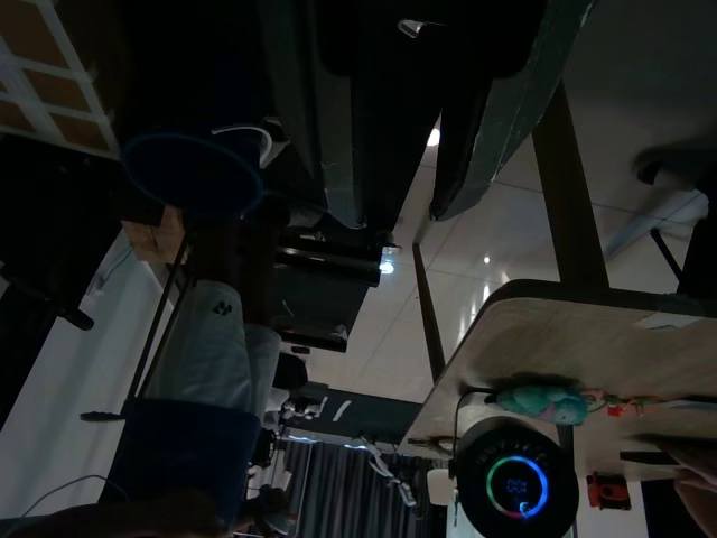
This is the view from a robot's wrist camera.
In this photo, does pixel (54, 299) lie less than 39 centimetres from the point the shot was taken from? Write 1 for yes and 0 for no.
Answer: 0
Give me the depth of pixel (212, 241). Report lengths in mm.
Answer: I'd say 1162 millimetres.
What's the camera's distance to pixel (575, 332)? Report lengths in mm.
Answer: About 380 millimetres from the camera.
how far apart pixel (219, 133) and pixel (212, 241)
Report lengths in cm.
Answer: Best guess: 34.1 centimetres.
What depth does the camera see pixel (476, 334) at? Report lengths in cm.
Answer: I'd estimate 41.7 centimetres.
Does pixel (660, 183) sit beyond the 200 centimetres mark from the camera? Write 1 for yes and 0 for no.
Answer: 0
